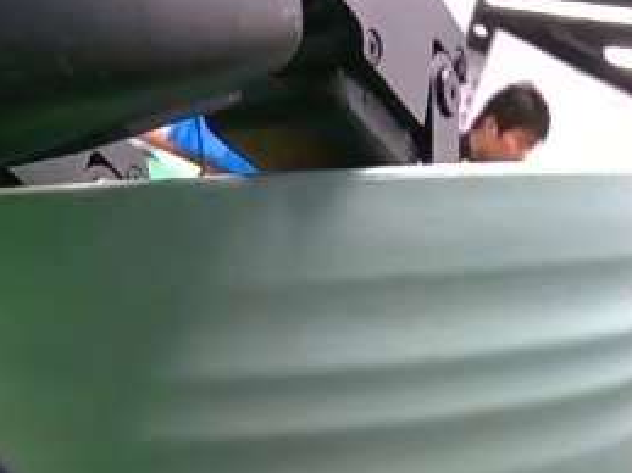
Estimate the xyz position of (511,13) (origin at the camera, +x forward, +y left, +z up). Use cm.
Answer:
(623.2, -124.1, 140.7)

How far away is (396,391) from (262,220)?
2.5cm

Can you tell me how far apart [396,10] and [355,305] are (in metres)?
0.036

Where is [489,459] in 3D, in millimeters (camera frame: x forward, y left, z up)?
(115, -21, -27)

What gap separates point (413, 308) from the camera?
103 mm

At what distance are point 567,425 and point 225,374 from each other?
48 millimetres

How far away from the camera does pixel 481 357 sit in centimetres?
10.9

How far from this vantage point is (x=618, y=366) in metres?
0.123

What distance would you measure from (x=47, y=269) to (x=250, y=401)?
2.5 cm

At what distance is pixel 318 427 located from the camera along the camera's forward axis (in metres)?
0.103

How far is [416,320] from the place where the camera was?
0.339ft

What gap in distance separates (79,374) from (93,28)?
0.050 m

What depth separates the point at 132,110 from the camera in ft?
0.217

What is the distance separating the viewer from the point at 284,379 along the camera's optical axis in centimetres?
10.1

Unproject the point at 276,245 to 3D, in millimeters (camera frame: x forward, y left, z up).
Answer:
(97, 4, -1)

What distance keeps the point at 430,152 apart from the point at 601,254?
2.6cm

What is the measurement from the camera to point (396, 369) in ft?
0.341

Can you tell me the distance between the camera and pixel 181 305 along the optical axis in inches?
3.86
